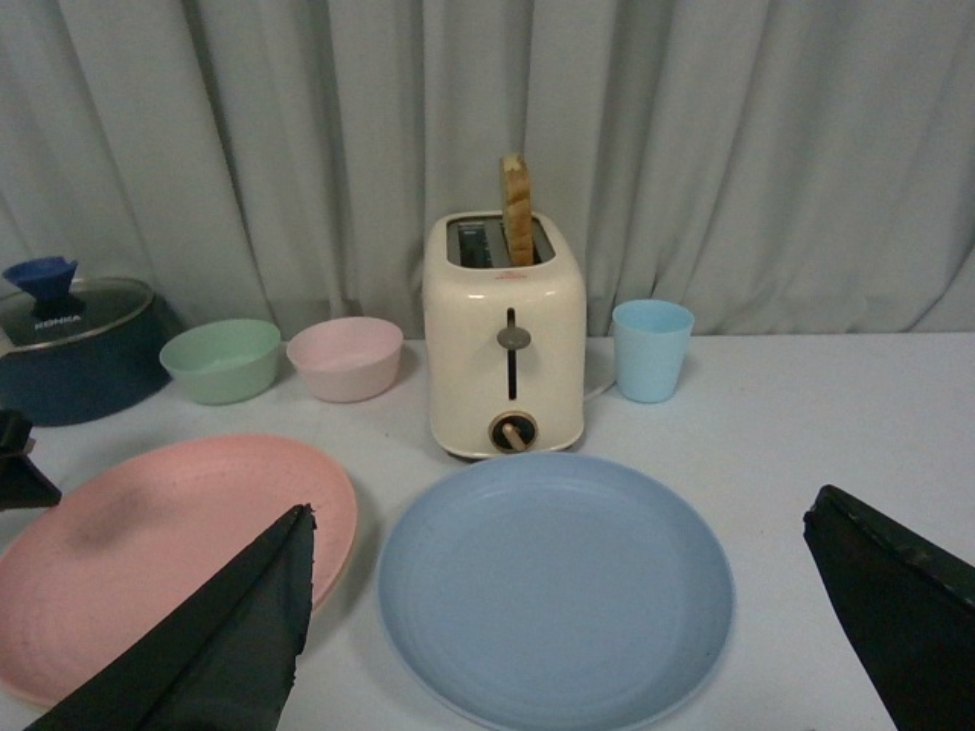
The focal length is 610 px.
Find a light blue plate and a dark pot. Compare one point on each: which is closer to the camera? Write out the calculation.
Light blue plate: at (556, 587), depth ≈ 40.5 cm
Dark pot: at (69, 343), depth ≈ 55.7 cm
Comparison: 40.5 < 55.7
Closer: light blue plate
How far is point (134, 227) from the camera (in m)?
0.647
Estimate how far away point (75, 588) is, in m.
0.406
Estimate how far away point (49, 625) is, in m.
0.379
